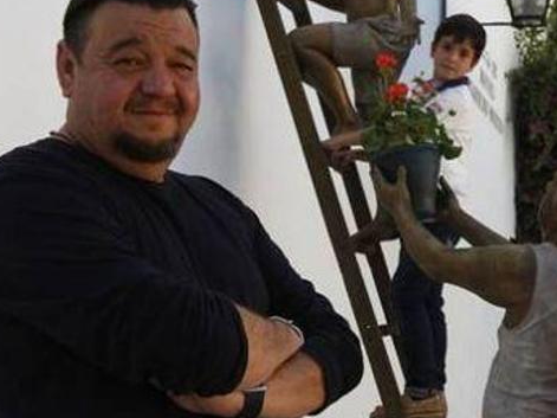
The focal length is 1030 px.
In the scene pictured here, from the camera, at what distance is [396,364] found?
5.10 m

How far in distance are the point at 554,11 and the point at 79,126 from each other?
384 centimetres

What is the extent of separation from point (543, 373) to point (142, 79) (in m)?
1.53

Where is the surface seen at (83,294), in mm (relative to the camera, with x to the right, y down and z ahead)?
(-243, 108, 1357)

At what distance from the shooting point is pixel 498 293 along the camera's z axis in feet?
8.65

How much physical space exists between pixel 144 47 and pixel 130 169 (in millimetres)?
181

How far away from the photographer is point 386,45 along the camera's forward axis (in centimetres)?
347

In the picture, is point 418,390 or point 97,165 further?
point 418,390

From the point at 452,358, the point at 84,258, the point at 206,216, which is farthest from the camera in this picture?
the point at 452,358

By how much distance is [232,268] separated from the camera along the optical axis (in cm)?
165

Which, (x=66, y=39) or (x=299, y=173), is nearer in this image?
(x=66, y=39)

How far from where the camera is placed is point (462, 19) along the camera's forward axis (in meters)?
3.84

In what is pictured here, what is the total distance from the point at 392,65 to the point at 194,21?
1.66 metres

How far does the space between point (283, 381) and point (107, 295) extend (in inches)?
13.6

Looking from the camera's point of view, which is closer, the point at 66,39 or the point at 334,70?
the point at 66,39

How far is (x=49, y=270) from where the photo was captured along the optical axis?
137cm

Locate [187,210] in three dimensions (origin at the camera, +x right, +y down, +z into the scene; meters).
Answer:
(-0.14, 0.00, 1.66)

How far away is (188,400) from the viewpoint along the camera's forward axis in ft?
4.71

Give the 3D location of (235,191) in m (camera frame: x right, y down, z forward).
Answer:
(-0.15, -0.06, 3.75)

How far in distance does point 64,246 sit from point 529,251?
1580mm

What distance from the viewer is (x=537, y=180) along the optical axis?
11.5m

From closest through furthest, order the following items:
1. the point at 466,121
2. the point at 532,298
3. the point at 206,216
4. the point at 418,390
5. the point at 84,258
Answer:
the point at 84,258 → the point at 206,216 → the point at 532,298 → the point at 418,390 → the point at 466,121

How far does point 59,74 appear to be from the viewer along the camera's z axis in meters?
1.63
